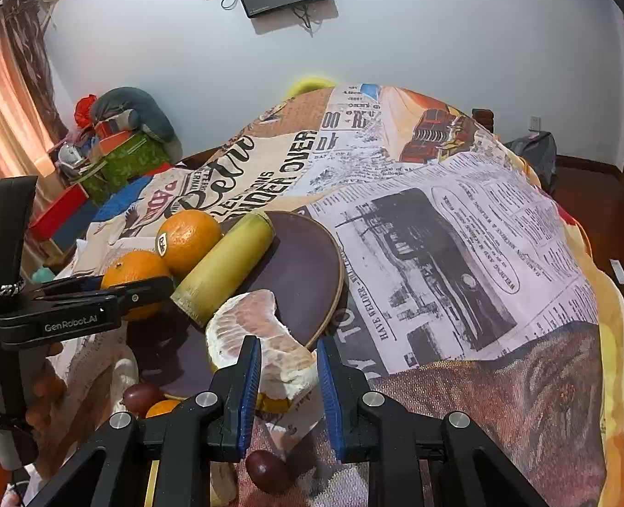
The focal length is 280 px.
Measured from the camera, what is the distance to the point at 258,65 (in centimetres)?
123.2

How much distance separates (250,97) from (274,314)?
150.7 cm

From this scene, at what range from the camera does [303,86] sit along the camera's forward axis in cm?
128.5

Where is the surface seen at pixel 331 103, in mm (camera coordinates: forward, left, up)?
(553, -48, 323)

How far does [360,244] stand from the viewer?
0.235 m

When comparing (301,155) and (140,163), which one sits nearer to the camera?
(301,155)

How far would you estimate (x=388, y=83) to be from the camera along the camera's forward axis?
121.8 cm

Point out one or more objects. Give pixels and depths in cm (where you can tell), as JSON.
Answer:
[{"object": "pomelo wedge", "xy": [258, 331]}, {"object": "small orange fruit", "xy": [163, 407]}, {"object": "newspaper-print cloth", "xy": [455, 247], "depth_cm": 21.8}, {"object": "plate", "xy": [312, 266], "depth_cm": 21.5}]

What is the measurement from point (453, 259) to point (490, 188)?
0.121 meters

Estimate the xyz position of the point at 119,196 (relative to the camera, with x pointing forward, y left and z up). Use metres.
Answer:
(0.916, 0.744, 0.240)

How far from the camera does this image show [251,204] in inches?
14.17

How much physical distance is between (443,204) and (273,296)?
0.183 meters

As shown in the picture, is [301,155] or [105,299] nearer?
[105,299]

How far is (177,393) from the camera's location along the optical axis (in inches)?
6.07

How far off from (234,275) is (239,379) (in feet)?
0.470

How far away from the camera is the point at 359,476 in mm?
109

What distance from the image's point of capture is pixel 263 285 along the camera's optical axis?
0.225 m

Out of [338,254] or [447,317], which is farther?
[338,254]
